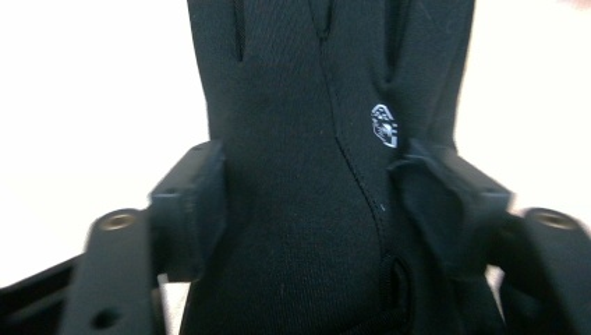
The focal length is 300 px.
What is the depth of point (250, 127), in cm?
10.8
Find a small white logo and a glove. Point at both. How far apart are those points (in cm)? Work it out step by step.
Small white logo: pixel (385, 126), depth ≈ 11.3 cm
Glove: pixel (307, 173), depth ≈ 10.4 cm
Difference across the image ≈ 3.4 cm
Depth difference = 11.3 - 10.4 = 0.9 cm
Straight-line distance = √(difference across the image² + depth difference²) = √(3.4² + 0.9²) = 3.5 cm
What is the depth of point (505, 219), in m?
0.073
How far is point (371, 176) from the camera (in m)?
0.105
